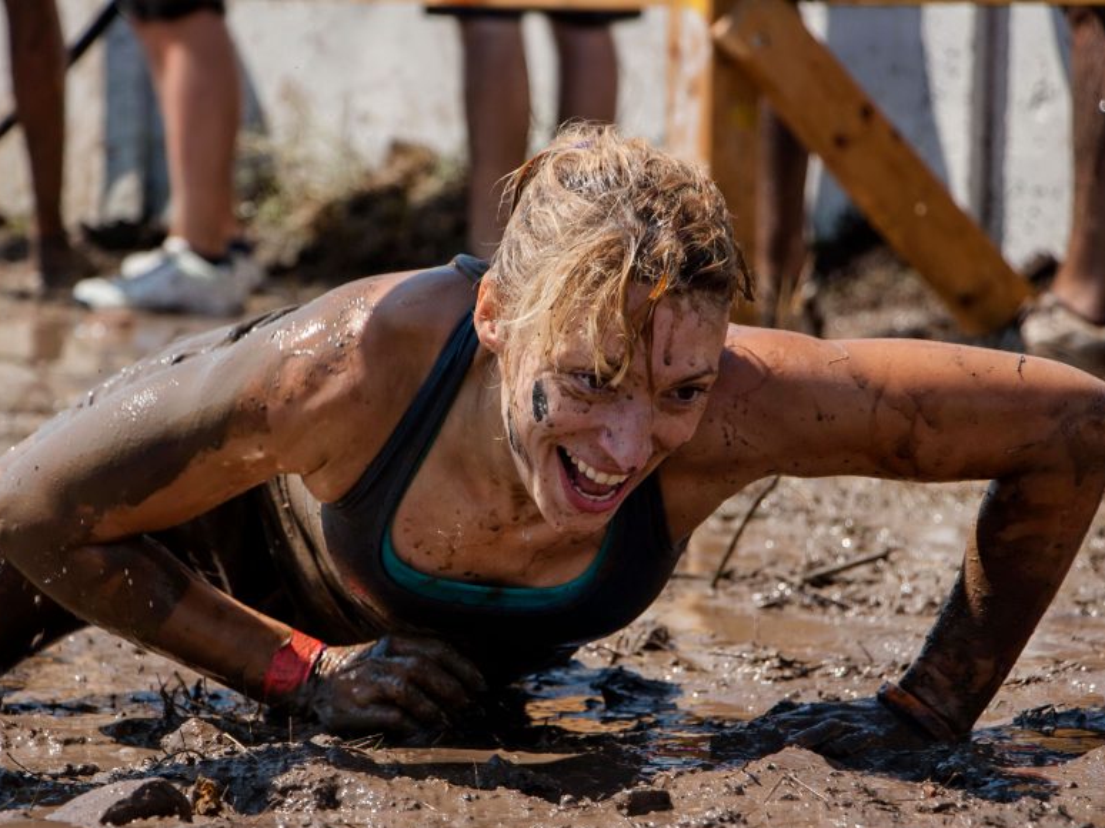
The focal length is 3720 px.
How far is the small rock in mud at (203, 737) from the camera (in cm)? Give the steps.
Edges: (160, 741), (244, 747)
Actual span ≈ 13.6 cm
Span in the image = √((244 − 160)² + (747 − 741)²) = 84 px
Distance from the camera = focal length × actual span ÷ span in the image = 3720 × 13.6 ÷ 84 = 602.3 cm
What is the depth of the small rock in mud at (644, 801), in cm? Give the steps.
Edges: (616, 806), (670, 795)
Actual span ≈ 7.9 cm
Span in the image = √((670 − 616)² + (806 − 795)²) = 55 px
Distance from the camera = focal length × actual span ÷ span in the image = 3720 × 7.9 ÷ 55 = 534.3 cm
